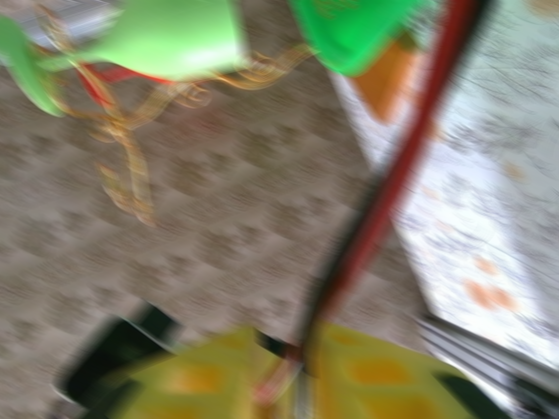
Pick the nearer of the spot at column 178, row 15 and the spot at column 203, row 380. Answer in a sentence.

Of the spot at column 178, row 15 and the spot at column 203, row 380, nearest the camera position is the spot at column 203, row 380.

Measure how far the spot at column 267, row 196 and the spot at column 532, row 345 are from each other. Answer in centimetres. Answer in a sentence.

The straight-line distance between the spot at column 267, row 196 and the spot at column 532, row 345 is 43 cm.

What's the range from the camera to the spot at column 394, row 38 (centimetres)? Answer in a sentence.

In this image, the depth of the spot at column 394, row 38 is roughly 34 cm.

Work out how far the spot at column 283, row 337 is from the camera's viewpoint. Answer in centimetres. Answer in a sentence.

The z-distance from the camera to the spot at column 283, row 337 is 61 cm.

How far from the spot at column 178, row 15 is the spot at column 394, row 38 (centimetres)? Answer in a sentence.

A straight line from the spot at column 394, row 38 to the spot at column 178, row 15 would be 21 cm long.

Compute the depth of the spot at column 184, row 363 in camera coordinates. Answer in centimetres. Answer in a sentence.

Along the camera's viewing axis, the spot at column 184, row 363 is 7 cm out.

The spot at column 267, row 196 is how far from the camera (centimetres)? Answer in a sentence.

The depth of the spot at column 267, row 196 is 62 cm.

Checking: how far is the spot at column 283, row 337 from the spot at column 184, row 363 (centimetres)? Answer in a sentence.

The spot at column 283, row 337 and the spot at column 184, row 363 sit about 57 cm from each other.

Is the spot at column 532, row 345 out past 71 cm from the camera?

no

